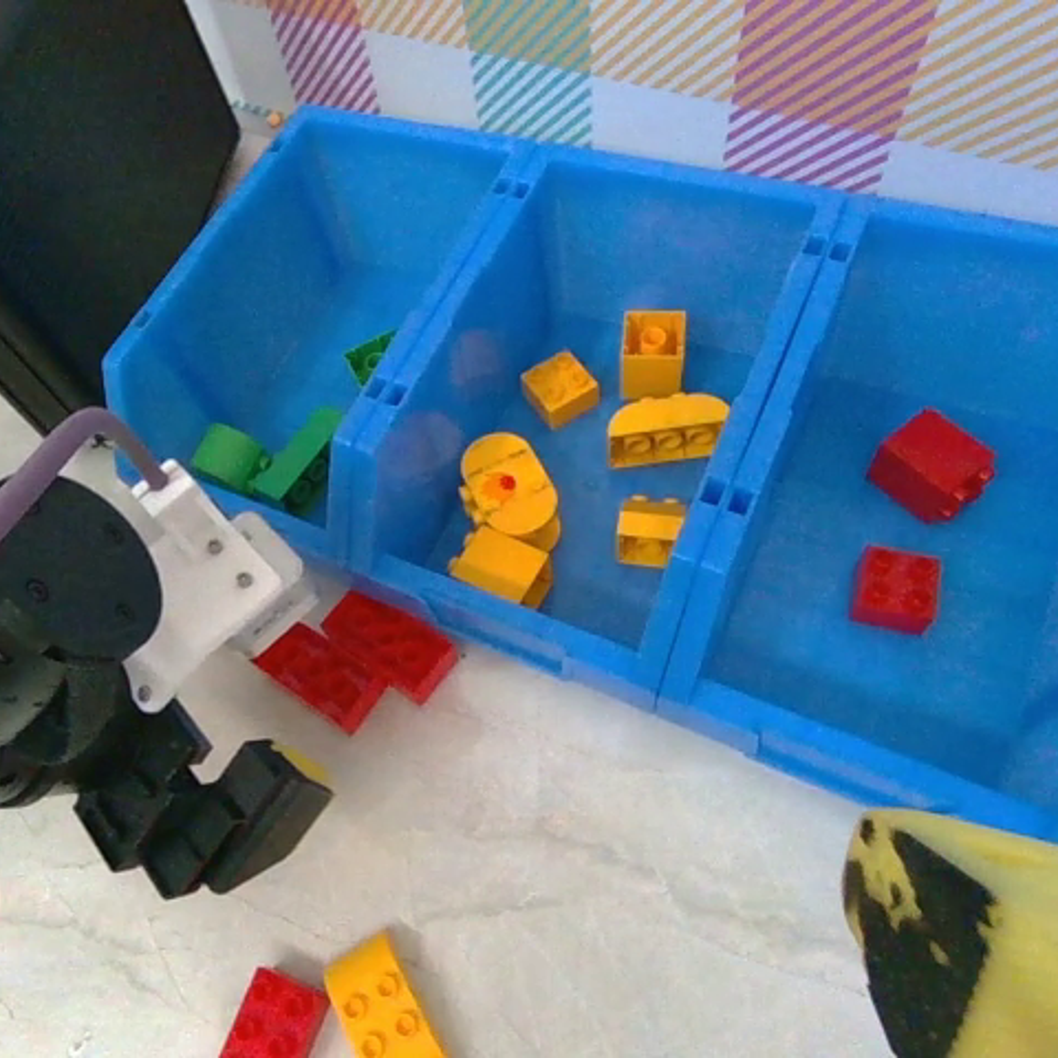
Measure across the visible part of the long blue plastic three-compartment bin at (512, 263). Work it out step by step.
Physical size ≈ 25.0 cm
Edge pixels: (594, 684), (685, 168)
Size in pixels = √((685 − 594)² + (684 − 168)²) = 524 px
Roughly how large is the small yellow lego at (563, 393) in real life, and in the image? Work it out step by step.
Physical size ≈ 3.8 cm
Edge pixels: (545, 360), (577, 417)
Size in pixels = √((577 − 545)² + (417 − 360)²) = 65 px
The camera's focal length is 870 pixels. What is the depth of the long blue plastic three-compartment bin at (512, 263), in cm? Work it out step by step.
Distance = focal length × physical size ÷ size in pixels = 870 × 25.0 ÷ 524 = 41.5 cm
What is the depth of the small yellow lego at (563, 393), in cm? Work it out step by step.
Distance = focal length × physical size ÷ size in pixels = 870 × 3.8 ÷ 65 = 50.9 cm
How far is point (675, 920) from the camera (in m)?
0.366
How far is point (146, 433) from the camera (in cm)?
46.3
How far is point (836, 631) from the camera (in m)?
0.406
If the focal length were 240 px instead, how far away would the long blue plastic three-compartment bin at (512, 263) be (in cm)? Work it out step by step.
Distance = focal length × physical size ÷ size in pixels = 240 × 25.0 ÷ 524 = 11.5 cm
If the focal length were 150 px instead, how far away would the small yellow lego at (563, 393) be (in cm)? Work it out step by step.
Distance = focal length × physical size ÷ size in pixels = 150 × 3.8 ÷ 65 = 8.8 cm
